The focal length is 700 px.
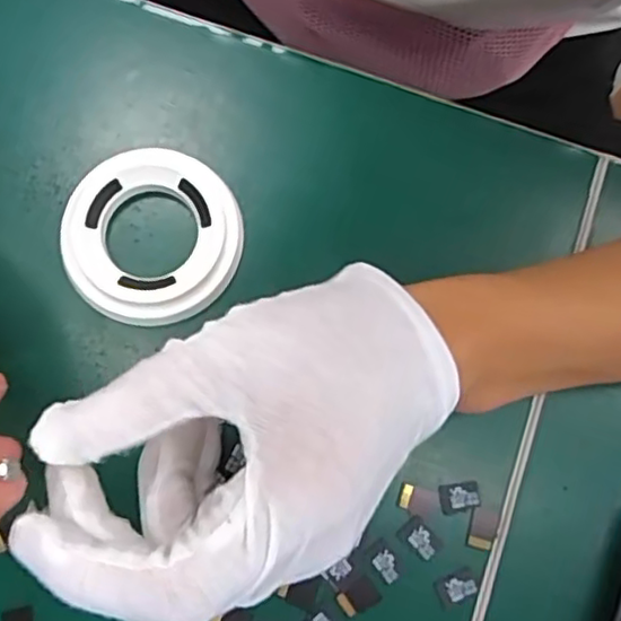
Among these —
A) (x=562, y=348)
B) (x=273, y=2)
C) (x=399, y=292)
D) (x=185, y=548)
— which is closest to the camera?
(x=185, y=548)

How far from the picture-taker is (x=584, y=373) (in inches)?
10.54

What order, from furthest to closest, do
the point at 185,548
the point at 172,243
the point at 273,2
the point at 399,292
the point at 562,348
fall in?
the point at 273,2
the point at 172,243
the point at 562,348
the point at 399,292
the point at 185,548

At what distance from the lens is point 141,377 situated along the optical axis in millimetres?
196

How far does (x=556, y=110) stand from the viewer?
1.781ft

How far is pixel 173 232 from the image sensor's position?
0.944 ft

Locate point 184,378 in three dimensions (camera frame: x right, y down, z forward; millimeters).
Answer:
(-36, 19, 197)

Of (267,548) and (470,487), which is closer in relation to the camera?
(267,548)

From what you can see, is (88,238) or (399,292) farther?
(88,238)

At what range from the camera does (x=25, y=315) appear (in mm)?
282

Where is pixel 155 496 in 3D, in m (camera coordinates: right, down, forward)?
(-0.048, 0.057, 0.216)

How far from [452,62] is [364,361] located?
1.082 ft

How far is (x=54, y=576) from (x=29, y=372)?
12.0cm

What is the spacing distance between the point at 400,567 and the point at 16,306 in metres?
0.184

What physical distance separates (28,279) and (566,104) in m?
0.428

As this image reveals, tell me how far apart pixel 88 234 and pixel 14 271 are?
42 millimetres

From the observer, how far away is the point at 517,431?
288 mm

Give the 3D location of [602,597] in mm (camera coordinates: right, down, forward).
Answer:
(111, 109, 278)

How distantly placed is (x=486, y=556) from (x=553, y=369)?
0.077 meters

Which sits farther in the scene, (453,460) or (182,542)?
(453,460)

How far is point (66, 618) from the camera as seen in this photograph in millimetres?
261

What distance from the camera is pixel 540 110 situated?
545 millimetres

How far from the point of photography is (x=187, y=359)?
199 millimetres
